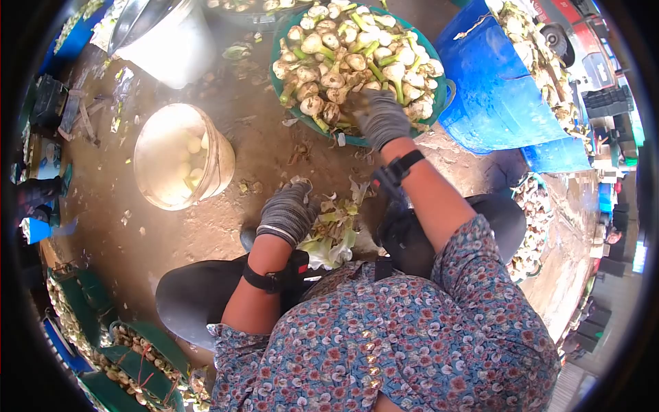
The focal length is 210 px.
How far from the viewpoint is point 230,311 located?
0.261m

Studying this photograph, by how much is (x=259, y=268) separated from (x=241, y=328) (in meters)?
0.102

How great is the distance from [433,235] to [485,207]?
5.85 inches

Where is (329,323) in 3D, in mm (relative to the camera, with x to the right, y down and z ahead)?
(-4, 154, 216)

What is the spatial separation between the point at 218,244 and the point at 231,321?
0.472 meters

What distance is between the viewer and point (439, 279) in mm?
290

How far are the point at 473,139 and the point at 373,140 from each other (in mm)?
564

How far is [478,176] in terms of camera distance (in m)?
0.791

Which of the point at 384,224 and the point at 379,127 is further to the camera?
the point at 384,224

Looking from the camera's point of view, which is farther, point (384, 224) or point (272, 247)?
point (384, 224)

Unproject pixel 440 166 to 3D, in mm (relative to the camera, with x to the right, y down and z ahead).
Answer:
(426, -107, 749)

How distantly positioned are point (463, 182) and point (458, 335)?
76.5cm

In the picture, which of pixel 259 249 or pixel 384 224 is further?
pixel 384 224

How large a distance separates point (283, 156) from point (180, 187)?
356mm

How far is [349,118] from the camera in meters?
0.510

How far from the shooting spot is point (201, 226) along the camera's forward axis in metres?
0.639

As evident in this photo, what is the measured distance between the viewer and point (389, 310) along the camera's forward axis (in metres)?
0.213

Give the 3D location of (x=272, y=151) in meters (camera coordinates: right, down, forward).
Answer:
(-0.199, -0.139, 0.660)

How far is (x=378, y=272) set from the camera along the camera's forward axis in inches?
14.48

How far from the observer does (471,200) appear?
0.373 meters

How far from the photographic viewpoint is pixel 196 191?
404mm
